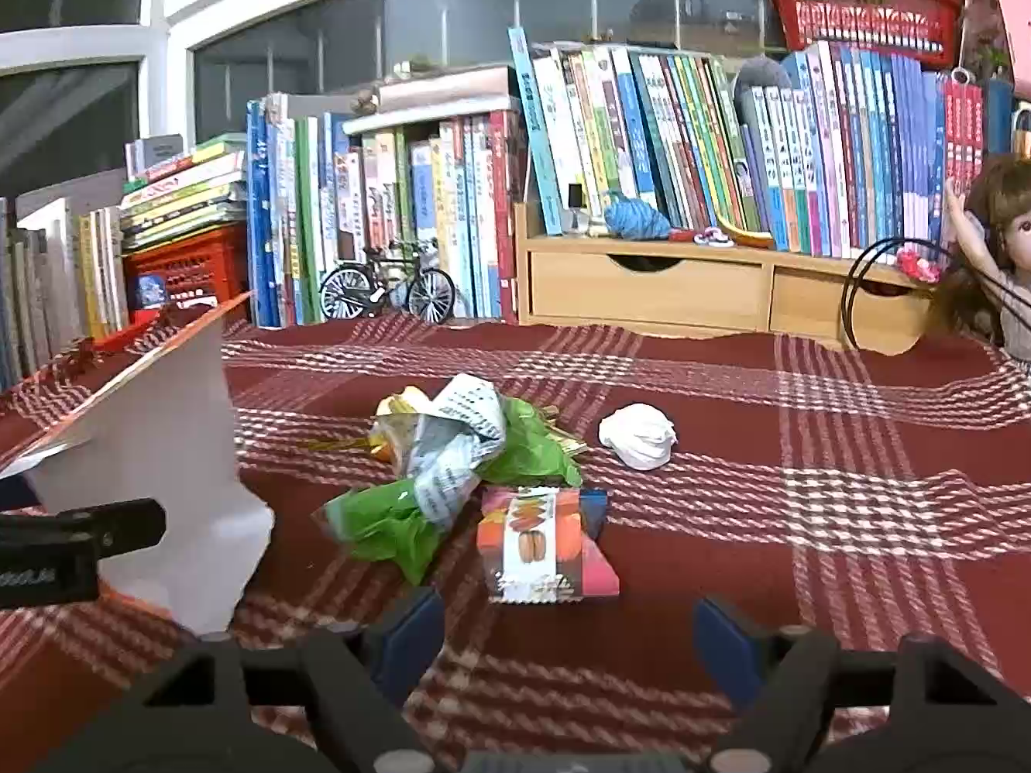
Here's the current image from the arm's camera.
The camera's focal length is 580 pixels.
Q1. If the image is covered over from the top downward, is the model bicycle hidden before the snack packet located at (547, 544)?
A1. yes

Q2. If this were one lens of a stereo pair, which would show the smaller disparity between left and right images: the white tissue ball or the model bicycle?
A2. the model bicycle

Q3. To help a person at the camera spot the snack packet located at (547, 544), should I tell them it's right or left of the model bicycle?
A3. right

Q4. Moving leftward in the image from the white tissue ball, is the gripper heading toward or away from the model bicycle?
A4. toward

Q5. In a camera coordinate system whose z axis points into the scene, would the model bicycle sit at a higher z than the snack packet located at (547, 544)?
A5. yes

